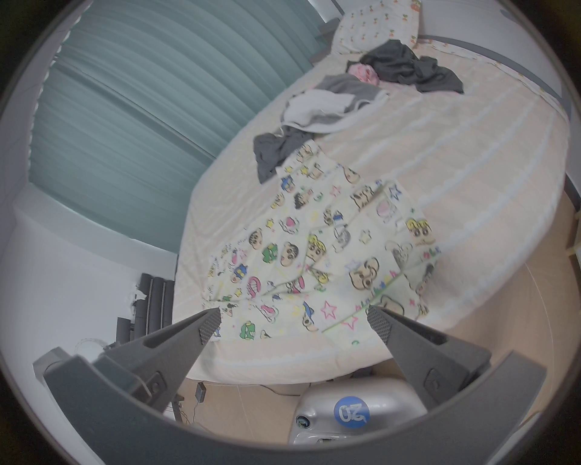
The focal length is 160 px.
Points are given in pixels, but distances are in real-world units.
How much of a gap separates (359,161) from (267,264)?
31.4 cm

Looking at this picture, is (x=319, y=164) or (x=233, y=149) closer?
(x=319, y=164)

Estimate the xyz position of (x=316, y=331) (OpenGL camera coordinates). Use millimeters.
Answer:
(45, -165, -235)

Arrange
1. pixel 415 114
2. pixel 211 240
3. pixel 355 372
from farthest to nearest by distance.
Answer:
pixel 211 240 > pixel 415 114 > pixel 355 372

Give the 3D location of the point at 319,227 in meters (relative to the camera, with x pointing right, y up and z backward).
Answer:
(0.058, 0.011, -0.305)

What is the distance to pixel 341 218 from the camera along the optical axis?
279 millimetres

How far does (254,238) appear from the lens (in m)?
0.411

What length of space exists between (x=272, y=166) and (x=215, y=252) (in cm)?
35.9

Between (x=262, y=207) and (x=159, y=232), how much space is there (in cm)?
214.0

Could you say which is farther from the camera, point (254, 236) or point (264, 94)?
point (264, 94)

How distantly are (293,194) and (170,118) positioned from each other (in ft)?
4.954

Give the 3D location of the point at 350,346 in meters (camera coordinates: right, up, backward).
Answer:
(0.081, -0.152, -0.174)

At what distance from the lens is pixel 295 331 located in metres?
0.240

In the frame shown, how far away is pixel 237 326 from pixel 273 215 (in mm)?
290

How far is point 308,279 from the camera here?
10.80 inches

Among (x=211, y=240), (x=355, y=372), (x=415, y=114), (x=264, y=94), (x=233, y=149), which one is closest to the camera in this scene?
(x=355, y=372)

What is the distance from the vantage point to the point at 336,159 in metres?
0.350

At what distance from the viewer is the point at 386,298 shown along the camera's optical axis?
15.3 cm

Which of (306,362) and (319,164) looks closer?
(306,362)

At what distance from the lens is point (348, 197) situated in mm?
266

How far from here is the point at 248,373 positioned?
28.1cm

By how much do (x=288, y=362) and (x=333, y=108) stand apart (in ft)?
2.039

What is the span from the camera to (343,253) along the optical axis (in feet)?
0.853
